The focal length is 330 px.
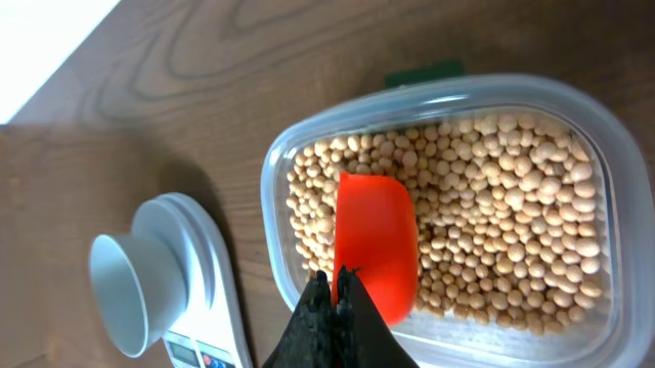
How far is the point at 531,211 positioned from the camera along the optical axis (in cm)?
13.5

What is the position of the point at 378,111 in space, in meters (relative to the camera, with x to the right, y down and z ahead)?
(0.022, -0.029, 0.139)

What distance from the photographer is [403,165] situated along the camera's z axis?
0.520 feet

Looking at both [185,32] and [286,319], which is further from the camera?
[185,32]

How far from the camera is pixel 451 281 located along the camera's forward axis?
159mm

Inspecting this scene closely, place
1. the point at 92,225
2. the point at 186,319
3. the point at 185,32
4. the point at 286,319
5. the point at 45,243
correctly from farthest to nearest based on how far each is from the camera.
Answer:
1. the point at 45,243
2. the point at 92,225
3. the point at 186,319
4. the point at 185,32
5. the point at 286,319

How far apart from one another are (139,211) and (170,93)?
0.132 m

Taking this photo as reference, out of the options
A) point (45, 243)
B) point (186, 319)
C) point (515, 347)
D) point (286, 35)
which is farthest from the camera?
point (45, 243)

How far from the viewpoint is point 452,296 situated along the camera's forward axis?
0.514 ft

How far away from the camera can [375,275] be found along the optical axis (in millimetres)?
113

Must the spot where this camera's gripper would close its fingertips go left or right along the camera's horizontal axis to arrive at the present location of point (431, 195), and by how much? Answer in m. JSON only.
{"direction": "right", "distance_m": 0.050}

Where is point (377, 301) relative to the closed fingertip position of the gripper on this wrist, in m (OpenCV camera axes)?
(0.018, 0.006, 0.020)

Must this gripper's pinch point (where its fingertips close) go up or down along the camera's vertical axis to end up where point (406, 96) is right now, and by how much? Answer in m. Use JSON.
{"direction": "up", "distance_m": 0.068}

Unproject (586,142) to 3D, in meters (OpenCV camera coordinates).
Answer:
(0.087, -0.013, 0.109)

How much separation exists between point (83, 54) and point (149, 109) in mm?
202

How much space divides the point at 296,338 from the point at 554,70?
17.2 centimetres

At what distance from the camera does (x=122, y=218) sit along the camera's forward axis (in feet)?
1.589

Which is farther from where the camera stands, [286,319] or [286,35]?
[286,319]

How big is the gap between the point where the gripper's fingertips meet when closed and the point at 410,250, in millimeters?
41

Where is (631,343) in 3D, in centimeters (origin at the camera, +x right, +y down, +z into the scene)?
(9.1, 4.8, 9.8)

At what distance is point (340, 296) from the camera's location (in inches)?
3.31

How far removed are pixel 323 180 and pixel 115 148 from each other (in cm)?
41.4

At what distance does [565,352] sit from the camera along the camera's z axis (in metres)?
0.119

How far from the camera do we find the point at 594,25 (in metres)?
0.147

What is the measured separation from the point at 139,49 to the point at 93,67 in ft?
0.466

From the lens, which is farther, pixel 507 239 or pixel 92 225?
pixel 92 225

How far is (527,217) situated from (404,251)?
6.1 centimetres
